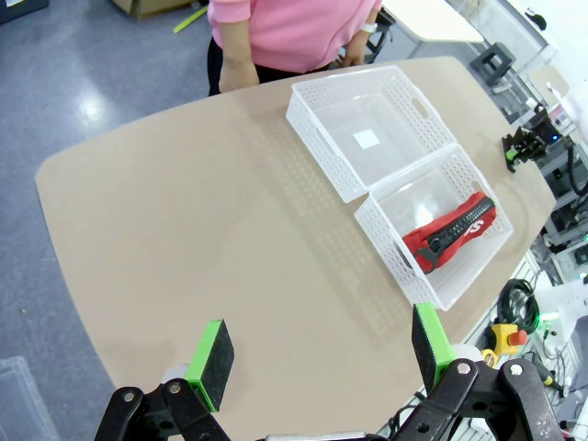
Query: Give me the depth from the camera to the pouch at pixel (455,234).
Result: Around 48 centimetres.
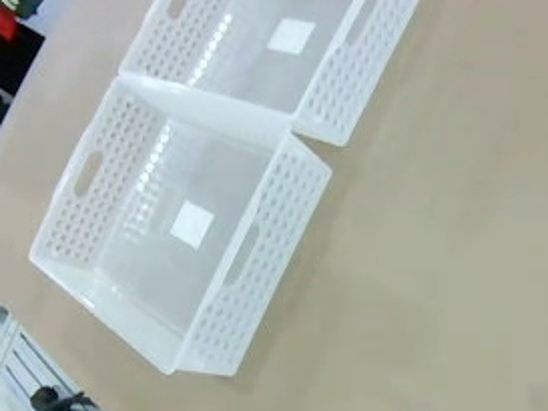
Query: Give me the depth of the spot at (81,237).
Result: Around 77 centimetres.
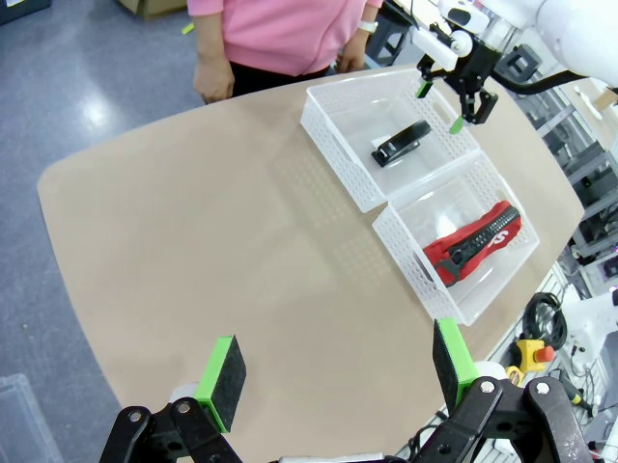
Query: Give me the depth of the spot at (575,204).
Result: Around 84 centimetres.
